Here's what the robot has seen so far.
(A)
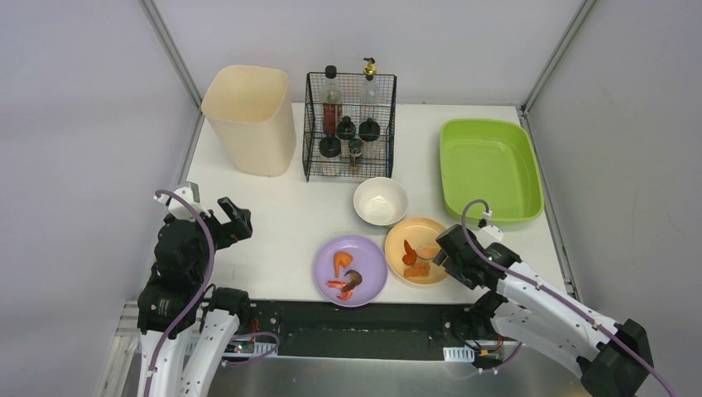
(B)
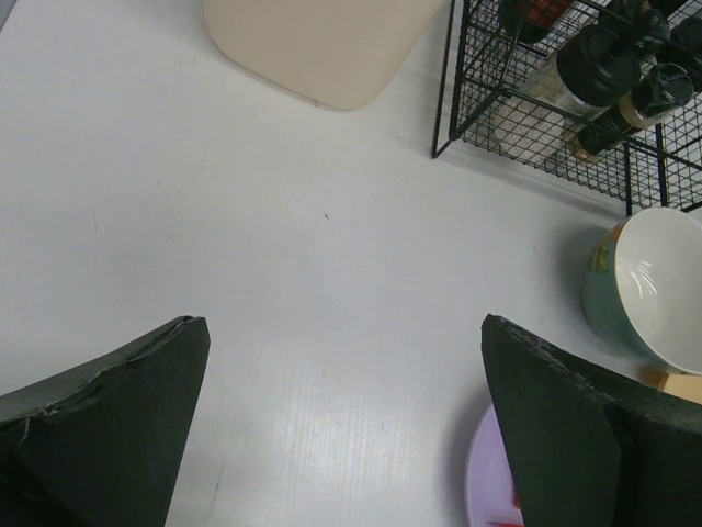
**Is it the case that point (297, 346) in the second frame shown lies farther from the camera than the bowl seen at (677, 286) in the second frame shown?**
no

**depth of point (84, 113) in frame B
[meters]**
0.390

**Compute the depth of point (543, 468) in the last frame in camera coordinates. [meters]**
0.102

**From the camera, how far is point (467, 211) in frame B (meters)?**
0.466

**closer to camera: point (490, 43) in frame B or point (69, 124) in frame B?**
point (69, 124) in frame B

